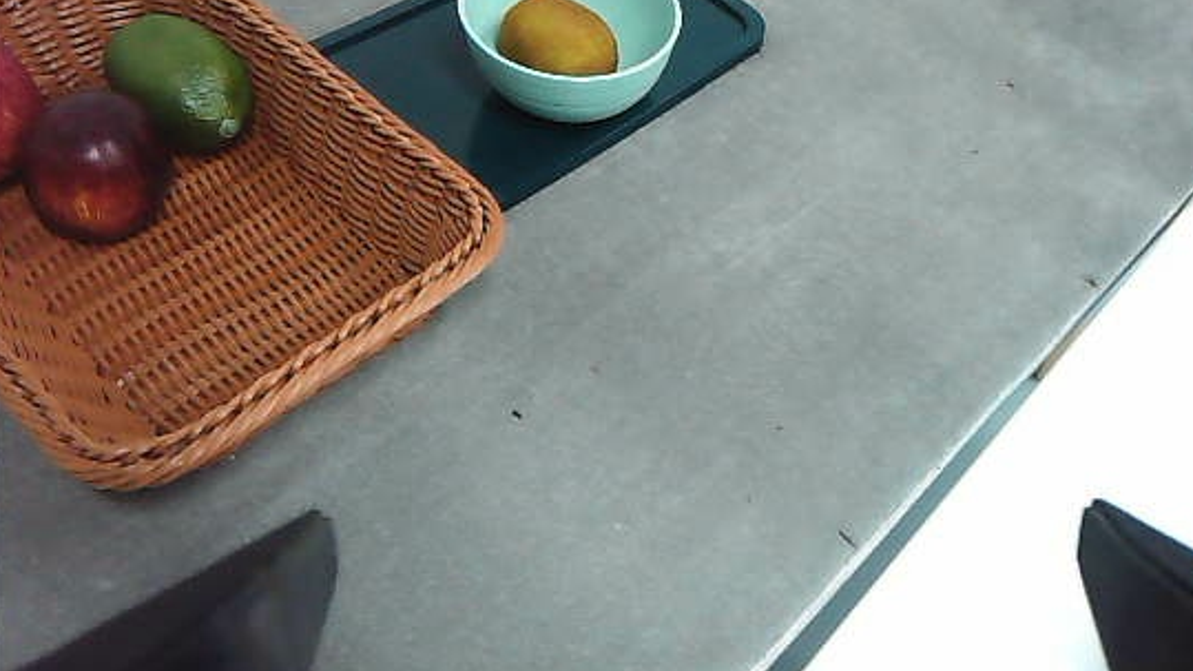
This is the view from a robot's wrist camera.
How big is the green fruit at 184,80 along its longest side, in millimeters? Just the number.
73
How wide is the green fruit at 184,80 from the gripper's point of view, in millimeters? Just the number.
48
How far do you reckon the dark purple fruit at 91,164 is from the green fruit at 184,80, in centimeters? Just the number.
6.2
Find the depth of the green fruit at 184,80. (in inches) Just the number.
18.6
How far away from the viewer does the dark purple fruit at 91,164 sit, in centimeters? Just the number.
43.4
